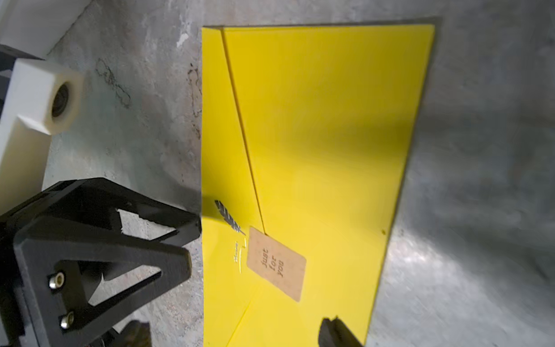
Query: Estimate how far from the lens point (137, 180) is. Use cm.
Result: 22.2 cm
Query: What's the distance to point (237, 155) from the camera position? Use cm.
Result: 15.7 cm
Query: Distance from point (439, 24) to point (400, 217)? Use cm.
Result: 6.2 cm
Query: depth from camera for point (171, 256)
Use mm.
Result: 154 mm
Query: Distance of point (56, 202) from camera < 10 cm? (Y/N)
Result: N
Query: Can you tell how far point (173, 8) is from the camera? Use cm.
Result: 15.4 cm
